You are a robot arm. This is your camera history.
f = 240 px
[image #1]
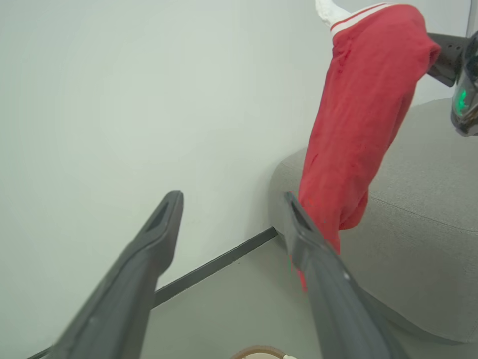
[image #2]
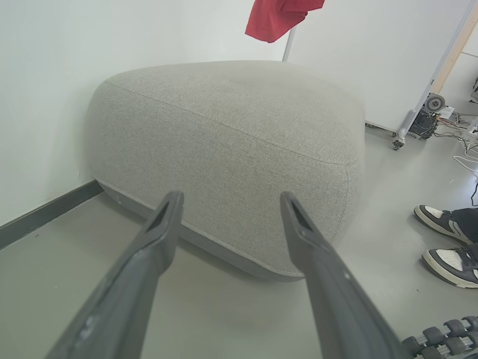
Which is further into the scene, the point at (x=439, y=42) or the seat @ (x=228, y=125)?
The point at (x=439, y=42)
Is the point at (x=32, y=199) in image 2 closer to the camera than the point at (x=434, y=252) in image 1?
No
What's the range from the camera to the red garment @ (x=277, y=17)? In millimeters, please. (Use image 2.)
412 mm
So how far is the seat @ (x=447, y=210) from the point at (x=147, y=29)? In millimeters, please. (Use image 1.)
674 mm
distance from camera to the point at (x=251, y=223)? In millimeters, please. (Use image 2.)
411 mm
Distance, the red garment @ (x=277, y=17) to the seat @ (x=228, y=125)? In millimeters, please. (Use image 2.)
201 mm
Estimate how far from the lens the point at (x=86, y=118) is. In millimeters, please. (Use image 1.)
478 mm
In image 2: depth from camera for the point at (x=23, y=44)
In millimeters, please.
372 mm
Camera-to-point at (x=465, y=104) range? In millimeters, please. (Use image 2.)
2678 mm
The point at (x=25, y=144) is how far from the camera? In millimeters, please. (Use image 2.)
433 mm
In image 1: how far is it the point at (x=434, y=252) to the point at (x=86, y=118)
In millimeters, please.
695 mm
